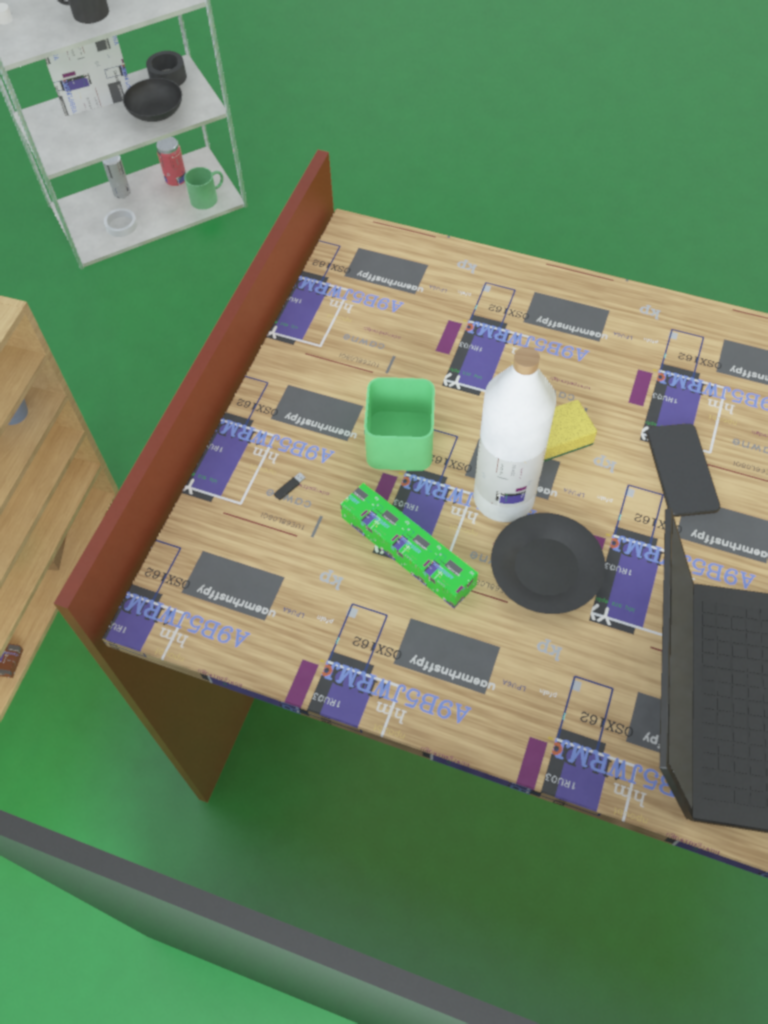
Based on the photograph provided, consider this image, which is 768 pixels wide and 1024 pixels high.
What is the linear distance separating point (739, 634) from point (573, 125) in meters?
2.306

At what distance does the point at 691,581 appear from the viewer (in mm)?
1288

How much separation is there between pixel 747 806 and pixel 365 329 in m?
0.890

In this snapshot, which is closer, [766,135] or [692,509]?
[692,509]

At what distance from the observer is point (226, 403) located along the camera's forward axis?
1.510m

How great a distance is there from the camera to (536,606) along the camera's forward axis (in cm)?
129.7

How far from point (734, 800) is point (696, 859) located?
2.987 feet

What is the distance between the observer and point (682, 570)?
1214 mm

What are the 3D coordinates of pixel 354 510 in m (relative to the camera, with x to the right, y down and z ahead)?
(-0.041, -0.002, 1.348)

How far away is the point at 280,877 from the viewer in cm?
197.6

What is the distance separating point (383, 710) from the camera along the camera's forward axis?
4.085 feet

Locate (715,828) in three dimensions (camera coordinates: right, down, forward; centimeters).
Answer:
(39.6, 37.8, 116.3)

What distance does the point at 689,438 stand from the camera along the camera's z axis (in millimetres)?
1436

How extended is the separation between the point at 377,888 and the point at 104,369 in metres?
1.529

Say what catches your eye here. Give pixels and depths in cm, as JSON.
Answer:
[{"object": "phone", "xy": [683, 470], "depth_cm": 140.8}, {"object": "plate", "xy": [548, 563], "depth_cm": 134.2}]

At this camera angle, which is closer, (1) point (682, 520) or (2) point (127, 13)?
(1) point (682, 520)

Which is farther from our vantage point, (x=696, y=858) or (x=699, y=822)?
(x=696, y=858)

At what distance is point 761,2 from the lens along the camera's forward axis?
3.411 metres
